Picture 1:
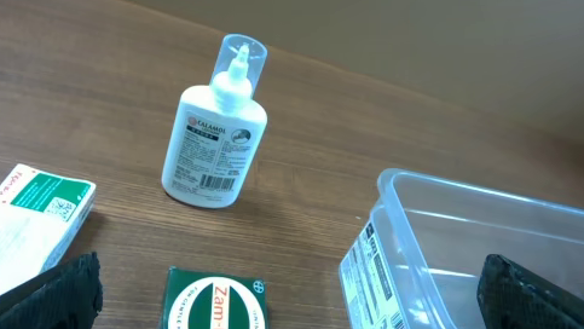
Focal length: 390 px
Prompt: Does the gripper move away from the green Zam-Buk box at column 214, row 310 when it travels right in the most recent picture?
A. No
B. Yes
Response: B.

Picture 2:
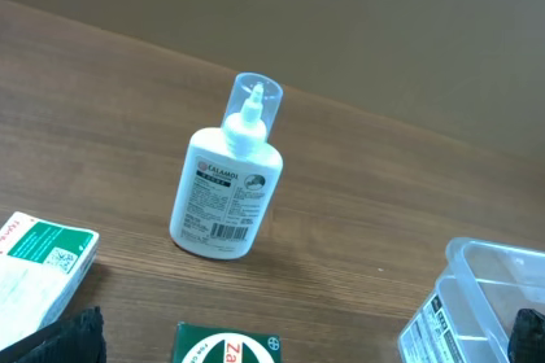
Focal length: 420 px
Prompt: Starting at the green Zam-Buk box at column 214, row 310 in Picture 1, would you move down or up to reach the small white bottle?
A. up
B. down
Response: A.

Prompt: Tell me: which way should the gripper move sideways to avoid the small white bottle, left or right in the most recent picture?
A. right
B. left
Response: A.

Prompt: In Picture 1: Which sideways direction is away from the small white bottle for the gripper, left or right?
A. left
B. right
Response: B.

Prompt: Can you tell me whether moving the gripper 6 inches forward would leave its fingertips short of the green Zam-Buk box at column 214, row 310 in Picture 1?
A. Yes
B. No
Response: B.

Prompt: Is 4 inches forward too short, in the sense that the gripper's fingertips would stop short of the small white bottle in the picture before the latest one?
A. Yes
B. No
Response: A.

